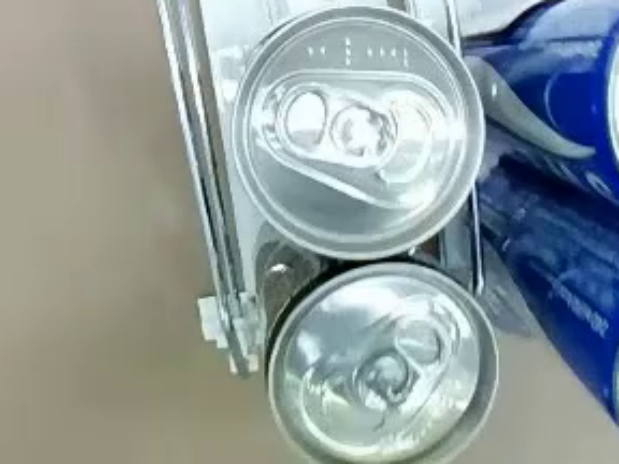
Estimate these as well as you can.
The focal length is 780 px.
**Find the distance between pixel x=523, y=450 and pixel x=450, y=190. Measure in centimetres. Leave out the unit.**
19.5

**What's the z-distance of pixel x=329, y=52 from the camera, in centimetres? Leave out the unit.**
15.9

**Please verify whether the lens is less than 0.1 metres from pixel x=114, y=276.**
no

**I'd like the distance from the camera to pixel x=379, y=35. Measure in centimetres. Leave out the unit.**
15.9

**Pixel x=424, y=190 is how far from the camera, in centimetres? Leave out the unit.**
16.4

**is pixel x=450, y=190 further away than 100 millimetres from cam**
yes

